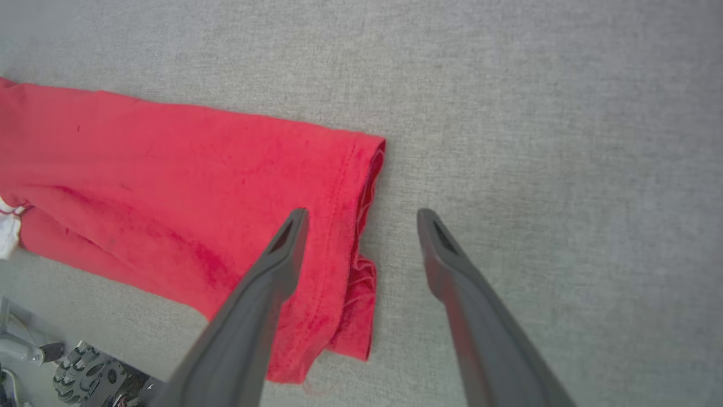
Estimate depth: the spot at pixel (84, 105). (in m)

0.207 m from the camera.

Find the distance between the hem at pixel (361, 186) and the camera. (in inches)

Its depth is about 5.4 in.

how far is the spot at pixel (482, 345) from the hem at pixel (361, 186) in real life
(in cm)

Best guess: 9.0 cm.

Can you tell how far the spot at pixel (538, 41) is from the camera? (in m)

The camera is 0.137 m from the spot at pixel (538, 41).

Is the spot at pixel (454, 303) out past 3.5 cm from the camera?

yes

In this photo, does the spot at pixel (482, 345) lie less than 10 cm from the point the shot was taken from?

yes

